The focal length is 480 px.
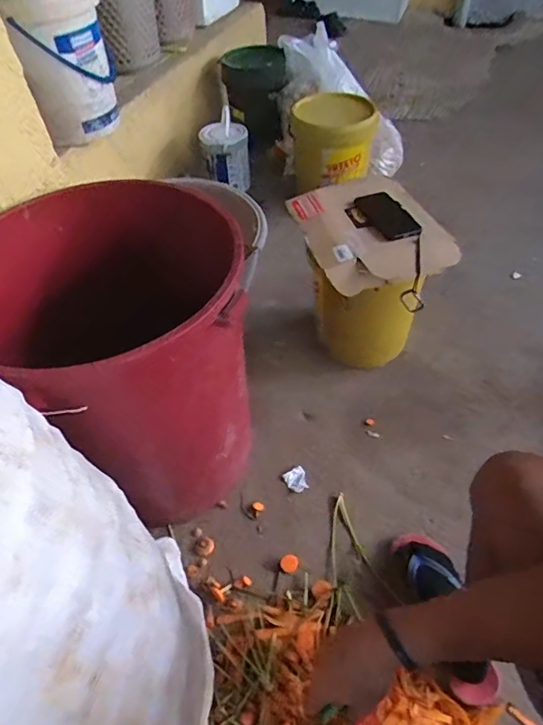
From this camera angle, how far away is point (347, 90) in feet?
7.047

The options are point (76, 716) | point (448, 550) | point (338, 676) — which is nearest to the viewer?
point (76, 716)

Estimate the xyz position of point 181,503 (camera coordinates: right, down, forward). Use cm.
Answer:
(-18.1, 28.3, 95.9)

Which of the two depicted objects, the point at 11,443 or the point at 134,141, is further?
the point at 134,141

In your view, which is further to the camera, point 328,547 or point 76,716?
point 328,547

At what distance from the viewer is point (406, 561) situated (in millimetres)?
915

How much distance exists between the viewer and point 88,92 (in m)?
1.303

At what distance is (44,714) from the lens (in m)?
0.359

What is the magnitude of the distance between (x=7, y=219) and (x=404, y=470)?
928 millimetres

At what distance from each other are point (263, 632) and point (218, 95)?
1.927 m

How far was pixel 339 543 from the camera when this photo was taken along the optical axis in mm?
953

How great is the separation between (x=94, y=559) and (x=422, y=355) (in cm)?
120.3

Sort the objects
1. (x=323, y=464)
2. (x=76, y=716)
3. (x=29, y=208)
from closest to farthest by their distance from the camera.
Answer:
(x=76, y=716) < (x=29, y=208) < (x=323, y=464)

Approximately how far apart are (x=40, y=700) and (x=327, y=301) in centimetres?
92.7

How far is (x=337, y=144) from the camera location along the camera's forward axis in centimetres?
203.5

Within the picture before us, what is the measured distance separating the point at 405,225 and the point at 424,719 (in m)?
0.876

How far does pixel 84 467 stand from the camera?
50.4cm

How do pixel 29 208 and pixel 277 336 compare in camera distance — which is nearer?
pixel 29 208

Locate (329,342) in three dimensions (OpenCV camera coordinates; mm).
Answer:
(155, -52, 1273)

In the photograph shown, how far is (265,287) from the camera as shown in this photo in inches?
61.99

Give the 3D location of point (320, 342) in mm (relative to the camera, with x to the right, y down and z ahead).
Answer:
(134, -53, 1296)

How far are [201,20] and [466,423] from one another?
80.99 inches

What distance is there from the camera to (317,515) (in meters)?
0.998
